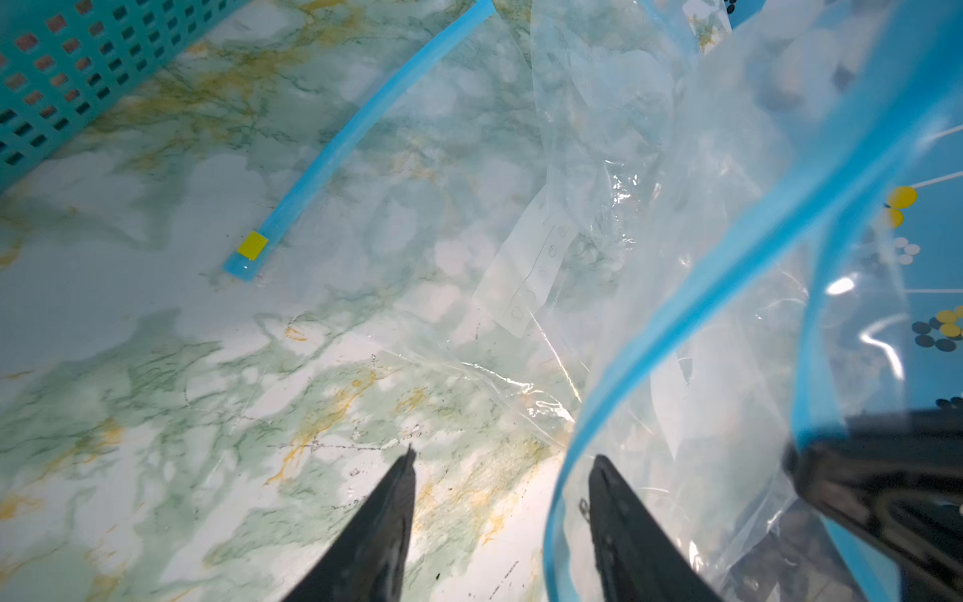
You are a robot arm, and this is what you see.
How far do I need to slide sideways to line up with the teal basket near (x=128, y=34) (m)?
left: 0.17m
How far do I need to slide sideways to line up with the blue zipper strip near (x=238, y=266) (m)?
left: 0.15m
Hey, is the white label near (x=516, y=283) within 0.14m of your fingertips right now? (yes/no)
no
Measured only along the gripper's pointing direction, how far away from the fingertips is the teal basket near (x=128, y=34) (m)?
0.13m
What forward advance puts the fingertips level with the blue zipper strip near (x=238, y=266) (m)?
0.11m
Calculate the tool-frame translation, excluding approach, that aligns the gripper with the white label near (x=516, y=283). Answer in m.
right: 0.02m, down: 0.04m
